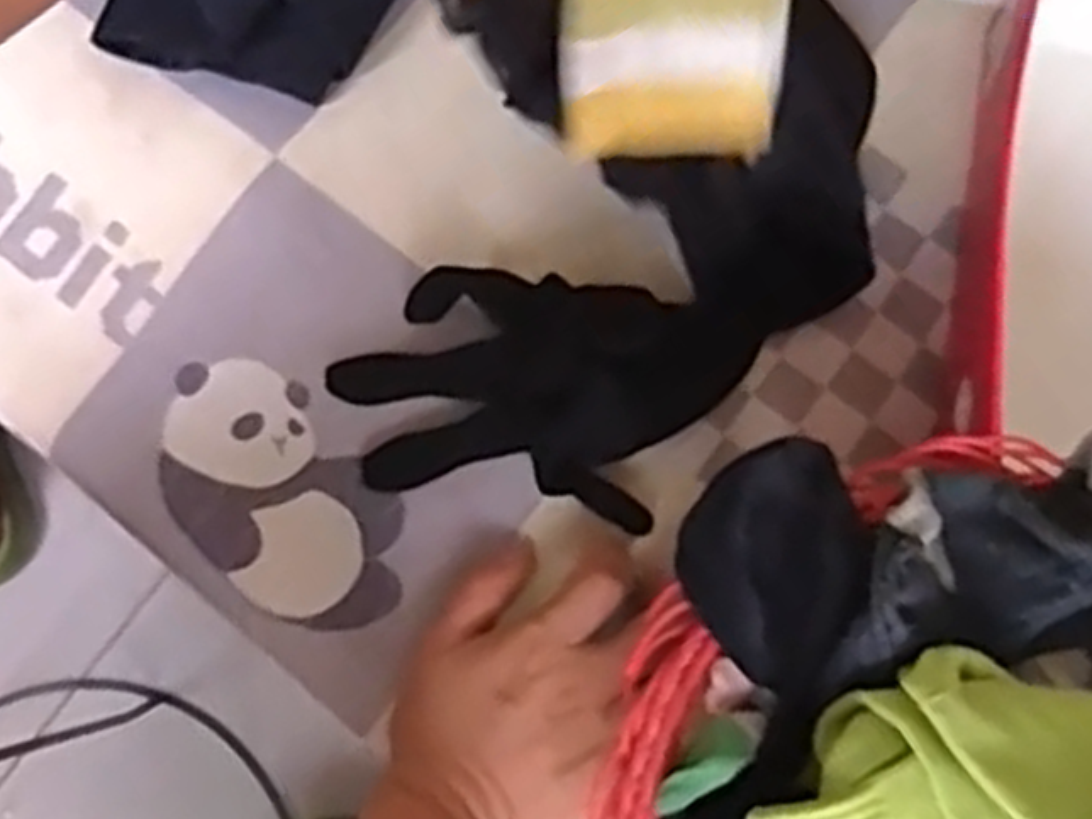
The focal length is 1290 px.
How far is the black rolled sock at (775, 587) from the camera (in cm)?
44.7
